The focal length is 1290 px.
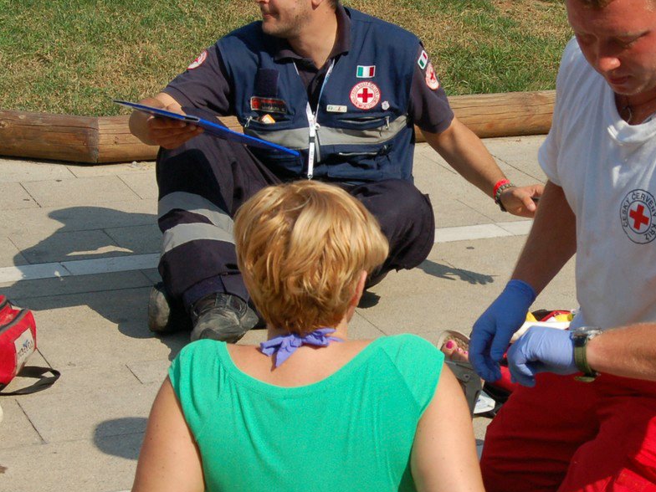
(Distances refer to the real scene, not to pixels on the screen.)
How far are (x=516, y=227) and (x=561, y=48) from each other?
8.56 feet

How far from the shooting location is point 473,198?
19.2ft

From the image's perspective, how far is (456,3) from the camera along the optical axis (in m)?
8.49

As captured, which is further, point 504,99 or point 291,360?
point 504,99

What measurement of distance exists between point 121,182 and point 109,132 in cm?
29

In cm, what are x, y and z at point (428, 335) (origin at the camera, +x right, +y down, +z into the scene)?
(34, 31, 439)

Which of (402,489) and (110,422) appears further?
(110,422)

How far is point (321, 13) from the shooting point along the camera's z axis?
14.9ft

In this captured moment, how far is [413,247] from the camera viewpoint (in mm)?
4672

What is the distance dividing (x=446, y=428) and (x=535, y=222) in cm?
111

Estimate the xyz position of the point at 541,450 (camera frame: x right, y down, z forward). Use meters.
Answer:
(0.53, 0.51, 3.16)

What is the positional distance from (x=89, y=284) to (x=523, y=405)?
85.8 inches

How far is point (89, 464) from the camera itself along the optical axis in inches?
140

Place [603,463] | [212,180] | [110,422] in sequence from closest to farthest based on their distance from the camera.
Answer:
[603,463] < [110,422] < [212,180]

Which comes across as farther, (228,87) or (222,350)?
(228,87)

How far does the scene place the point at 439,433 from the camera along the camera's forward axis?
229 cm

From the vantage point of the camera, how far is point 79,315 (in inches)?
181

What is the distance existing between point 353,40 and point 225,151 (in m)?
0.60

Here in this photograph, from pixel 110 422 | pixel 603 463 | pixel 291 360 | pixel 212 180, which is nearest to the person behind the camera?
pixel 291 360

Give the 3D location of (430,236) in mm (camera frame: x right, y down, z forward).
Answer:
(373, -35, 4693)

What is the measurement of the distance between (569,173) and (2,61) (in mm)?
4787

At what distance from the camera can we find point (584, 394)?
310 cm

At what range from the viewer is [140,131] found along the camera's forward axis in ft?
14.4
